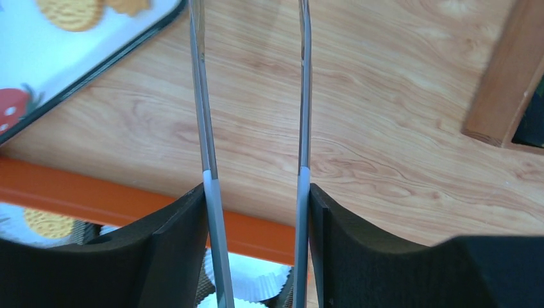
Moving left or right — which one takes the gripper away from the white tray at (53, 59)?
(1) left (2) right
(2) right
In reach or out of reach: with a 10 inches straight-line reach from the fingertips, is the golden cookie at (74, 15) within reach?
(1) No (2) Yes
(2) Yes
